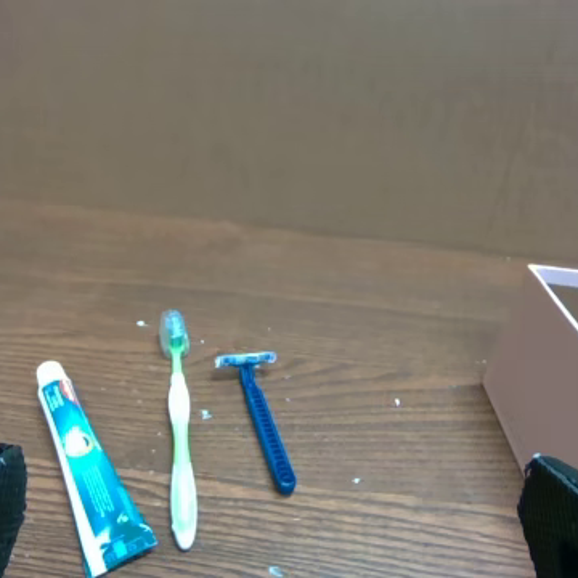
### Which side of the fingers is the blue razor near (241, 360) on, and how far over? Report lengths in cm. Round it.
2 centimeters to the left

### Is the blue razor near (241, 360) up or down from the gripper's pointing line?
down

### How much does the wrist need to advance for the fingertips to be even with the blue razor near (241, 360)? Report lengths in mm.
241 millimeters

